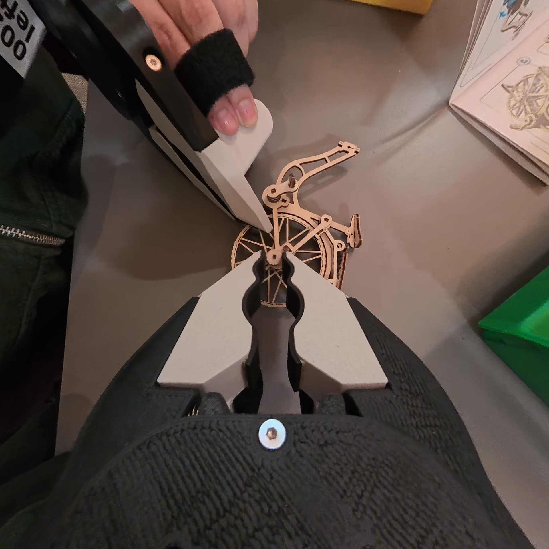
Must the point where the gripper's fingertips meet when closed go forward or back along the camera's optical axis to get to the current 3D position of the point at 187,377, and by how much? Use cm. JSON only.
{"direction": "back", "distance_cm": 8.7}

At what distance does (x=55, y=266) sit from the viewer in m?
0.184

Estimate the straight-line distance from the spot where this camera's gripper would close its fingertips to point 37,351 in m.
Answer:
0.211

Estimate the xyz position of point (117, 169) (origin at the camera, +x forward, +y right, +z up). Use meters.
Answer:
(0.202, -0.137, 0.092)

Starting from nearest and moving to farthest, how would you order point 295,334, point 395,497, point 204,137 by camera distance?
point 395,497 < point 295,334 < point 204,137

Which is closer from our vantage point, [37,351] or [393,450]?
[393,450]

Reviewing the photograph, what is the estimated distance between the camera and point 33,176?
16.4cm

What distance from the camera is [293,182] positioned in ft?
0.477

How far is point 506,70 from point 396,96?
0.073 m

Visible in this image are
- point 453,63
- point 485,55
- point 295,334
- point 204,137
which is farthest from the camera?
point 453,63

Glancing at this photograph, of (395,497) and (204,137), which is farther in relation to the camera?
(204,137)

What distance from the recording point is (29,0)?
0.368 ft

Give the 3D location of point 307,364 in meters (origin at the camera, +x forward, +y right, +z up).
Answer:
(0.069, 0.010, -0.027)

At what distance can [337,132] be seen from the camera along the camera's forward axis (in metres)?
0.180

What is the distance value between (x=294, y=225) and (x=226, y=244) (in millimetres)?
55

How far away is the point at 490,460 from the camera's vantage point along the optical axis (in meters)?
0.143

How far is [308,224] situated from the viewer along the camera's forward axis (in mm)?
161

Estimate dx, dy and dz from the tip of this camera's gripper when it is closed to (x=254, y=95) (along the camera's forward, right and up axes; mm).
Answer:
(40, -16, 136)

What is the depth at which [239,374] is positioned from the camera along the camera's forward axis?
6.9 cm

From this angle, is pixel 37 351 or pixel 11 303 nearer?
pixel 11 303

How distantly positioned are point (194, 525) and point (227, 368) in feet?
0.106

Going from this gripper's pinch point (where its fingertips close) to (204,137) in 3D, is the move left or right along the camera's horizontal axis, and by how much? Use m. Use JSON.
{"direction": "left", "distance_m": 0.036}

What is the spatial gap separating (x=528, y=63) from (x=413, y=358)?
238 millimetres

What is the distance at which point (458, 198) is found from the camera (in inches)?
6.43

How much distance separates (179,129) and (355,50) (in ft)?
0.565

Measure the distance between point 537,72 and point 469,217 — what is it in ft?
0.359

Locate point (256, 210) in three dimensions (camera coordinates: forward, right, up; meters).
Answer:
(0.147, -0.012, 0.041)
